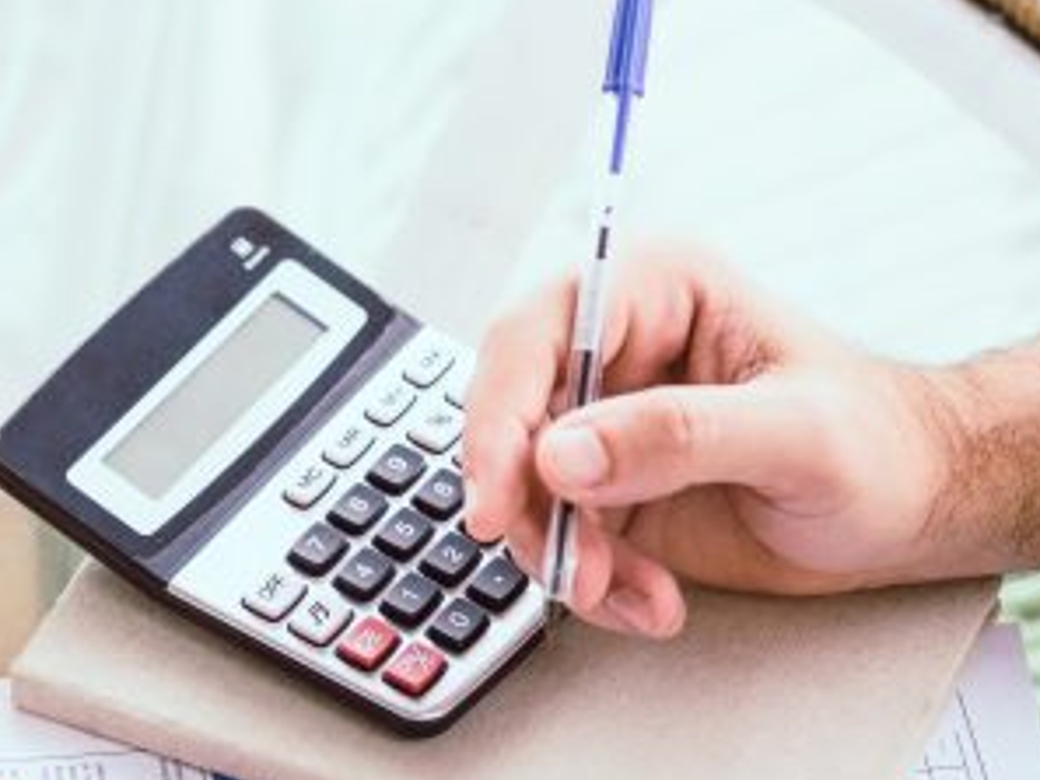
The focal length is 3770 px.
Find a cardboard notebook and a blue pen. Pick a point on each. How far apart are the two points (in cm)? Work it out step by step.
Cardboard notebook: pixel (576, 746), depth ≈ 80.3 cm
Blue pen: pixel (600, 225), depth ≈ 80.1 cm
Offset across the image ≈ 11.1 cm
Depth offset = 80.3 - 80.1 = 0.2 cm
Distance = √(offset across the image² + depth offset²) = √(11.1² + 0.2²) = 11.1 cm
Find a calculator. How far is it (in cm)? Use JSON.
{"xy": [281, 477], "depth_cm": 82.7}
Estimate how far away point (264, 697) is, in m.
0.802
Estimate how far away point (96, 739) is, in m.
0.806
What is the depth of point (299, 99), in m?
1.020
